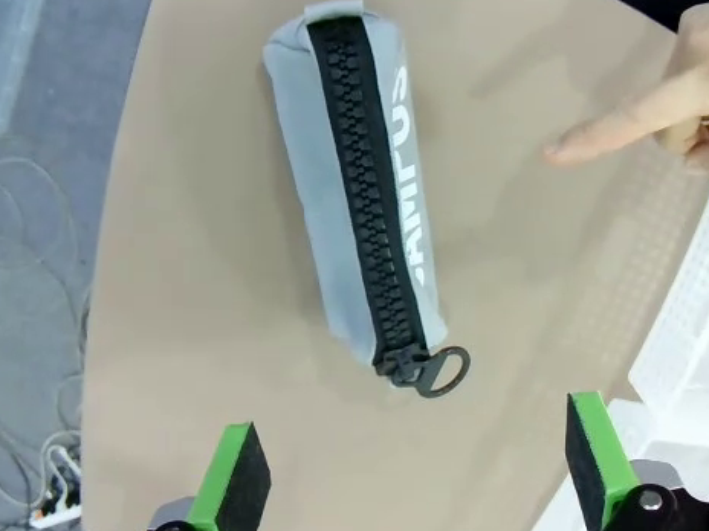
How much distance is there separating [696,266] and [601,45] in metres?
0.192

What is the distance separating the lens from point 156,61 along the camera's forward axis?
0.318 meters

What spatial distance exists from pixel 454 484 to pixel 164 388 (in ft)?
0.865

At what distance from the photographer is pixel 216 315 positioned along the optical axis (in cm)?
38.2

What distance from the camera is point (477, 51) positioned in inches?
13.23

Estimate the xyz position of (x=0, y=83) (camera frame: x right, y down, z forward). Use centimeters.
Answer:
(-85.2, -44.0, 109.6)

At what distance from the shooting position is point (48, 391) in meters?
1.376

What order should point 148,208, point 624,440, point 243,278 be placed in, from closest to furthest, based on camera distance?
point 148,208 < point 243,278 < point 624,440

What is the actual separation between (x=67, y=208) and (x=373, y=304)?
1.181m

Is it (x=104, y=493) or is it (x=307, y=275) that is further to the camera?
(x=104, y=493)

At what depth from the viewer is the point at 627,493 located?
0.090m

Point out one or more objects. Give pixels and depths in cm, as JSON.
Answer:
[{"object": "grey zip pouch", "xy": [361, 197], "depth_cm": 26.6}]

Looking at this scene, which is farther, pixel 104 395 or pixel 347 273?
pixel 104 395

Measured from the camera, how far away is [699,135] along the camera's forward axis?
9.73 inches

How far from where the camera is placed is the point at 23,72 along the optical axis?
1.098 meters

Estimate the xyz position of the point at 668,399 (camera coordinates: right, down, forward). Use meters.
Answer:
(0.242, 0.103, 0.373)

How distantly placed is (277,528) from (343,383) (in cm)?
16.9

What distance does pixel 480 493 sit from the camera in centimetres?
47.2
